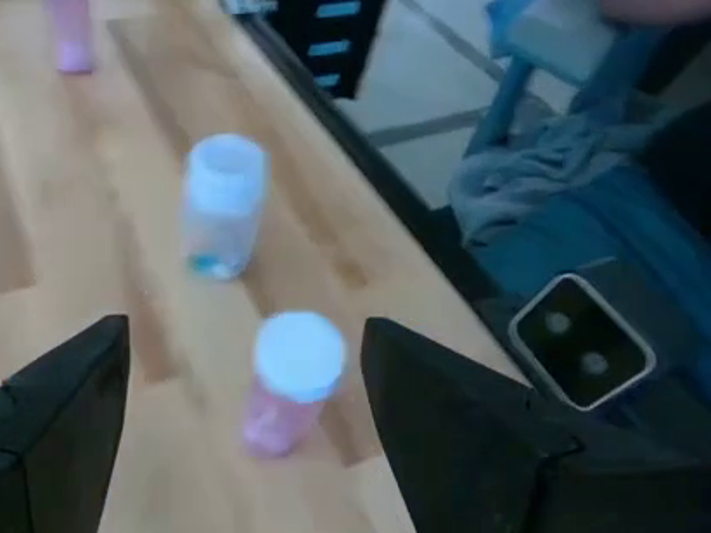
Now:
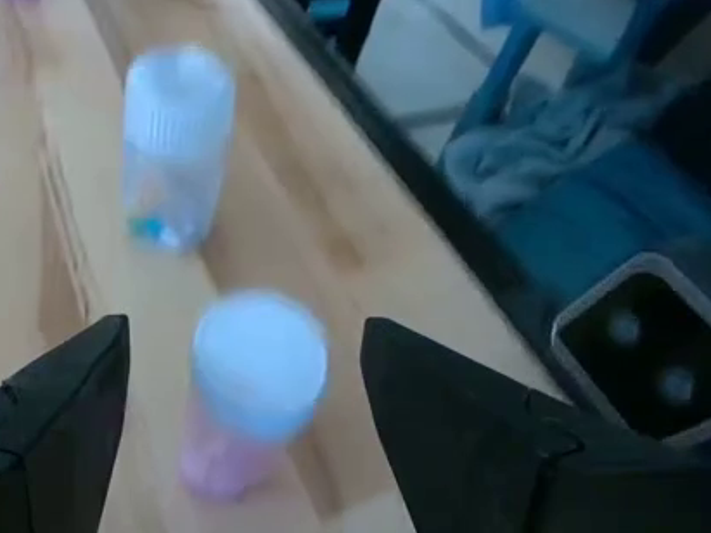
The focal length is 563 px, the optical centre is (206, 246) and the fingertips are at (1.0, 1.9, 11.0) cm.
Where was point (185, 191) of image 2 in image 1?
[230, 235]
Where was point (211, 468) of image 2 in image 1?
[266, 434]
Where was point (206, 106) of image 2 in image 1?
[248, 179]
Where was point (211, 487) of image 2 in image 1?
[267, 448]
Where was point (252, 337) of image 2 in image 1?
[294, 343]
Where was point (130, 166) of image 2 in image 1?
[187, 218]
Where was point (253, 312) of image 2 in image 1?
[291, 326]
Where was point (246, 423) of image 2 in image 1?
[288, 401]
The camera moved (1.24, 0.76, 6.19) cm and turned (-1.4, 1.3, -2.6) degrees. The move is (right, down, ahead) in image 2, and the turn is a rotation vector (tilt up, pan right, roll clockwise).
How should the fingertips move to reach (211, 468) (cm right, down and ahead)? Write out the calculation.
Same point in image 1: (266, 434)
Lens distortion: small
With the camera's turn undone = (266, 434) rotated by (1.4, -1.3, 2.6) degrees = (245, 421)
Disparity in y = 421 - 468 = -47 px
Pixels from centre = 421 - 246 = 175 px
Depth = (focal length * move down - pixels from centre * move ahead) / disparity = (563 * 0.76 - 175 * 6.19) / (-47) = (427.88 - 1083.25) / (-47) = -655.37 / (-47) = 13.9 cm
Right of the camera = (x - centre x) * depth / focal length = (211 - 206) * 13.9 / 563 = 0.1 cm
Down from the camera = (y - centre y) * depth / focal length = (468 - 246) * 13.9 / 563 = 5.5 cm
From the fingertips = (right, down, depth) - fingertips = (0.1, 5.5, 13.9) - (1.0, 1.9, 11.0) = (-0.9, 3.6, 2.9) cm
Between the fingers? no
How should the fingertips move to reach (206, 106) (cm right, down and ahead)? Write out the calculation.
Same point in image 1: (248, 179)
Lens distortion: small
With the camera's turn undone = (248, 179) rotated by (1.4, -1.3, 2.6) degrees = (239, 167)
Disparity in y = 167 - 106 = 61 px
Pixels from centre = 167 - 246 = -79 px
Depth = (focal length * move down - pixels from centre * move ahead) / disparity = (563 * 0.76 - (-79) * 6.19) / 61 = (427.88 - (-489.01)) / 61 = 916.89 / 61 = 15.0 cm
Right of the camera = (x - centre x) * depth / focal length = (206 - 206) * 15.0 / 563 = 0.0 cm
Down from the camera = (y - centre y) * depth / focal length = (106 - 246) * 15.0 / 563 = -3.7 cm
From the fingertips = (right, down, depth) - fingertips = (0.0, -3.7, 15.0) - (1.0, 1.9, 11.0) = (-1.0, -5.6, 4.0) cm
Between the fingers? no
